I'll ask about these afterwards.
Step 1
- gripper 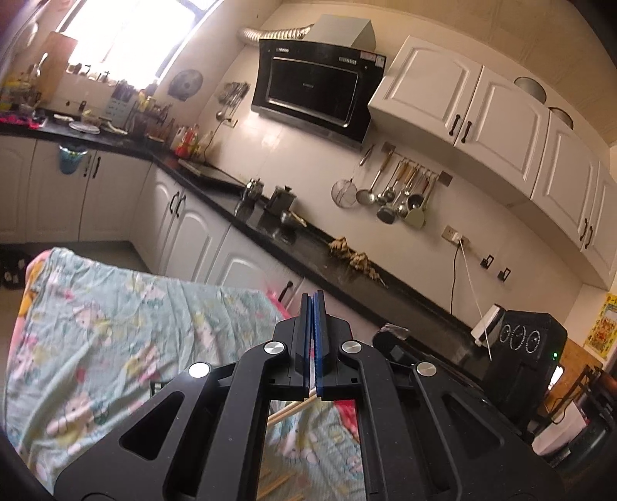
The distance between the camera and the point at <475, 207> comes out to 106cm.
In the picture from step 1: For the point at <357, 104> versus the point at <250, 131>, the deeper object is the point at <250, 131>.
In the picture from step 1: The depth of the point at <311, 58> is 106cm.
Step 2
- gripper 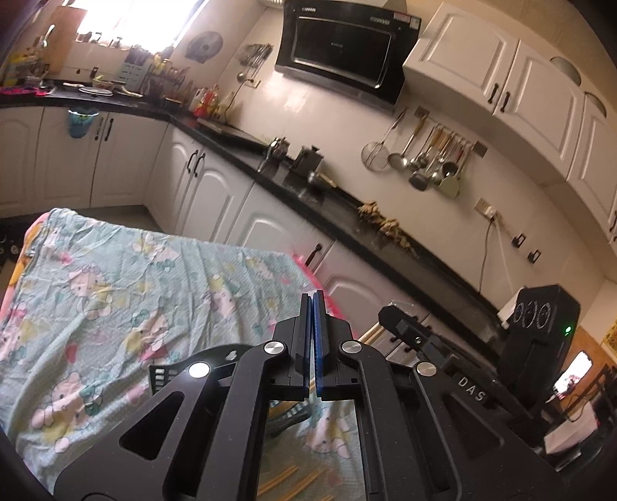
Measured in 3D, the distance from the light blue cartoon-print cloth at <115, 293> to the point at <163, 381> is 24cm.
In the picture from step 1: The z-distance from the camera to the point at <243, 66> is 162cm.
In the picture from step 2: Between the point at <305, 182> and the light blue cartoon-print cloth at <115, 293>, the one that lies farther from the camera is the point at <305, 182>.
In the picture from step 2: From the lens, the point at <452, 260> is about 107cm away.
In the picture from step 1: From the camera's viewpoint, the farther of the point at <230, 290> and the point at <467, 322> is the point at <467, 322>.
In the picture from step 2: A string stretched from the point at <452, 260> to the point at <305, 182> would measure 85cm.
